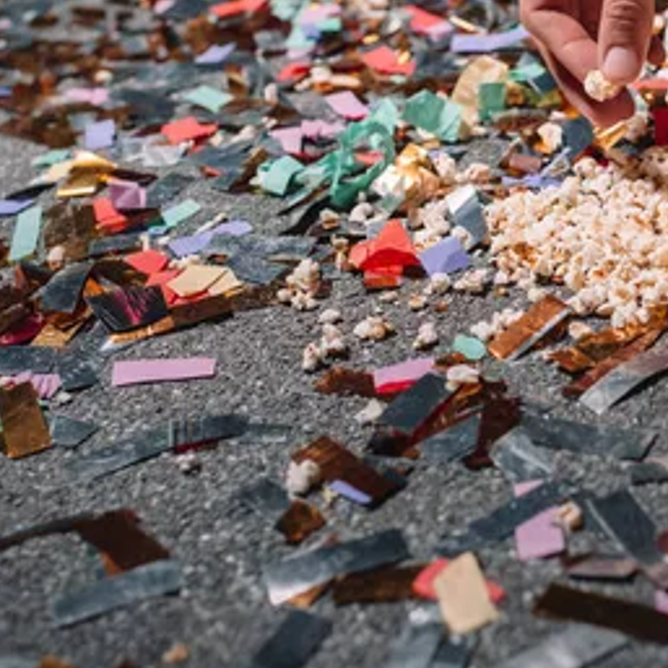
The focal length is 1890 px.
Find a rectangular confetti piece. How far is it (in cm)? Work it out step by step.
Pixel: (331, 565)
Edges: (266, 586), (404, 541)
Span in the image = √((404 - 266)² + (586 - 541)²) = 145 px
True span ≈ 4.9 cm
Depth = focal length × true span / span in the image = 1890 × 4.9 / 145 = 63.9 cm
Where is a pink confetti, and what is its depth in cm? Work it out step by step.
Pixel: (162, 370)
Edges: (113, 372), (214, 367)
Span in the image = √((214 - 113)² + (372 - 367)²) = 101 px
True span ≈ 3.9 cm
Depth = focal length × true span / span in the image = 1890 × 3.9 / 101 = 73.0 cm
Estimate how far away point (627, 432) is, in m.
0.678
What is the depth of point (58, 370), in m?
0.737
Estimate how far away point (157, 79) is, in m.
0.956
